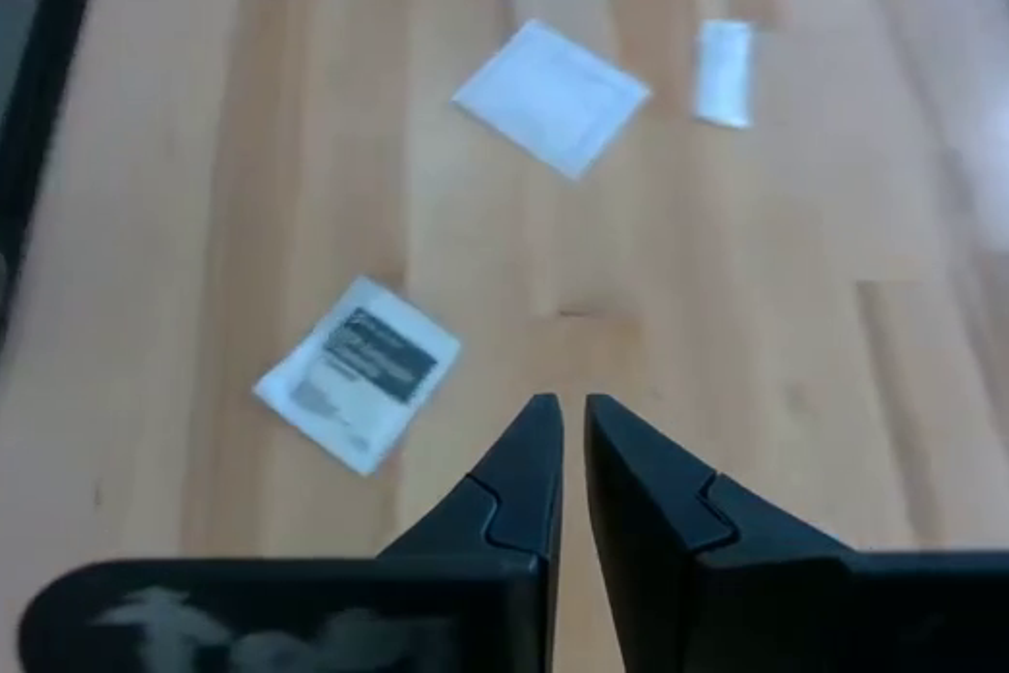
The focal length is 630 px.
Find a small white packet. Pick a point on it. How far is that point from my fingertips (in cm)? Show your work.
Where the fingertips would meet: at (588, 430), depth ≈ 10.9 cm
Small white packet: at (350, 385), depth ≈ 21.8 cm
Forward = object depth - fingertip depth = 21.8 - 10.9 = 10.9 cm
Right of the fingertips ≈ -7.2 cm
Down from the fingertips ≈ 0.3 cm
Total distance = √(forward² + right² + down²) = √(10.9² + (-7.2)² + 0.3²) = 13.1 cm
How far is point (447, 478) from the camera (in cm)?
21.2
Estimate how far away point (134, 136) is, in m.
0.247
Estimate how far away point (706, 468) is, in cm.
7.7
